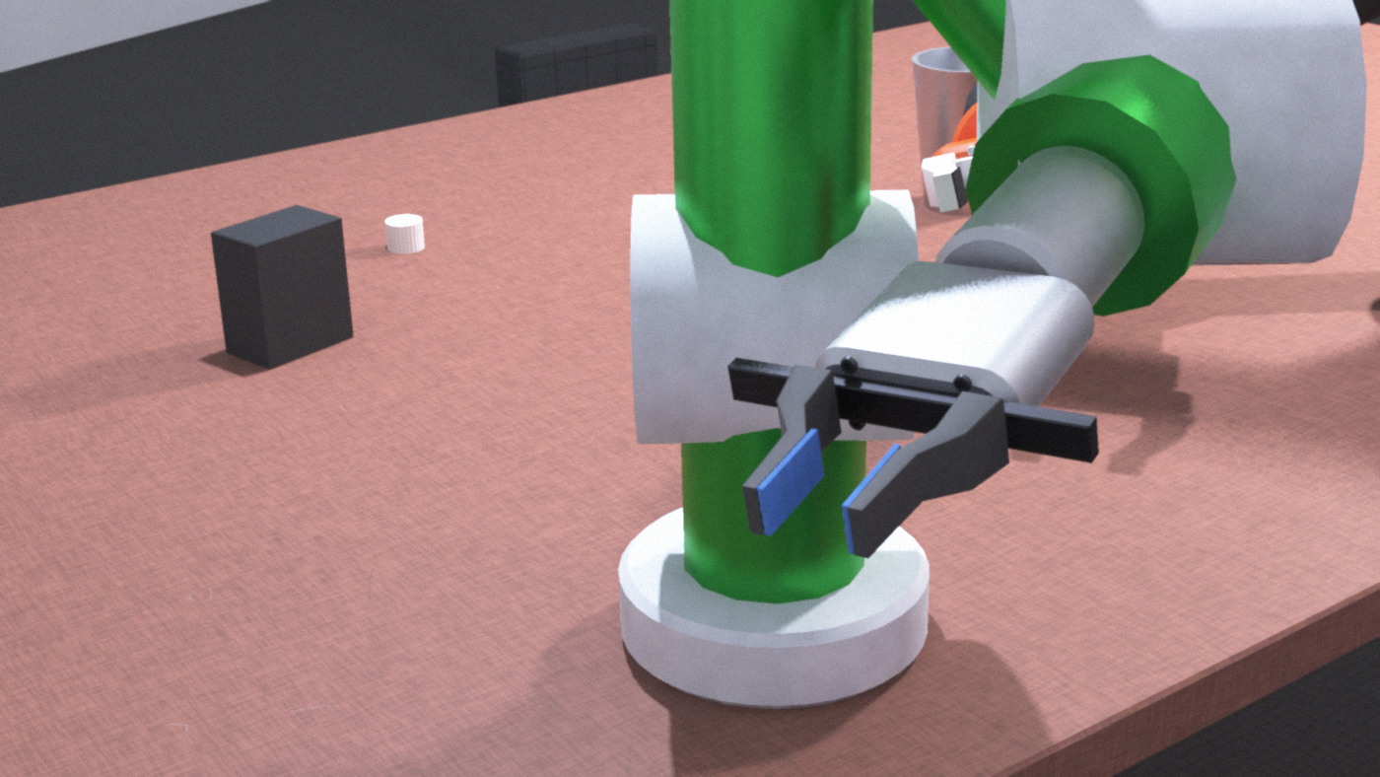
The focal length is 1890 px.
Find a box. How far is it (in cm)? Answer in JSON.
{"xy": [282, 285], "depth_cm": 108.5}
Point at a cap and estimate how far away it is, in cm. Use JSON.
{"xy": [404, 234], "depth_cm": 126.9}
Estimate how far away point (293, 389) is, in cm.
106.7
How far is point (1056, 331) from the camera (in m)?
0.516
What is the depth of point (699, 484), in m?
0.762
